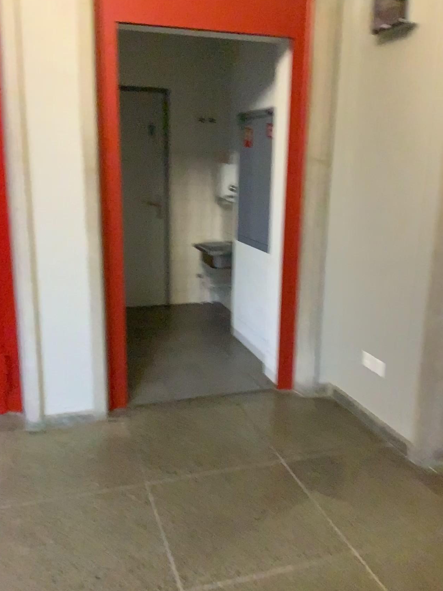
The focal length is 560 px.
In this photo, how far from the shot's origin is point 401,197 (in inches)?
110

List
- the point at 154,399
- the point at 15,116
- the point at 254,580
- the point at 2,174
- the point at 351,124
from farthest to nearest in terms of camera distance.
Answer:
the point at 154,399 > the point at 351,124 > the point at 2,174 > the point at 15,116 > the point at 254,580

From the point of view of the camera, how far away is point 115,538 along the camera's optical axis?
216cm

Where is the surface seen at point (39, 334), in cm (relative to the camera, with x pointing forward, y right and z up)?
(294, -95, -20)

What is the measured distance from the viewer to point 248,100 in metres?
4.11

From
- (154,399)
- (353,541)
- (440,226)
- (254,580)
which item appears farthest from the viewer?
(154,399)

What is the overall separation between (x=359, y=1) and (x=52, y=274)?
214 centimetres

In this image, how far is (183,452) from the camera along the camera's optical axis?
281 centimetres

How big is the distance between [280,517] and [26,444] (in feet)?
4.46

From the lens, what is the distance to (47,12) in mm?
2594

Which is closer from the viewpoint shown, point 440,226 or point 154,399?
point 440,226

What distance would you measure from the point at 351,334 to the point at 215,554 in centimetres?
165

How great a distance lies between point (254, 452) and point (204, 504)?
0.51 metres

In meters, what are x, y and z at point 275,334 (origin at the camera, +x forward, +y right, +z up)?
(3.59, 0.35, -0.25)

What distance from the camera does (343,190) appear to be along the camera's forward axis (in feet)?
10.6

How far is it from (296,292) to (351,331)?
0.40 meters

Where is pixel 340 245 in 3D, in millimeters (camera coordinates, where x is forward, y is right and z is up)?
(3322, 712, 300)

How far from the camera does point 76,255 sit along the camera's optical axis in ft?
9.56

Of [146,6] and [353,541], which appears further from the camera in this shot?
[146,6]

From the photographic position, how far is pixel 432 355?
102 inches

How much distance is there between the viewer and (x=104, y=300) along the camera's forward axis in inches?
120

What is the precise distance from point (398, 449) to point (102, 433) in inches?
61.0

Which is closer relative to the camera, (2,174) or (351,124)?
(2,174)
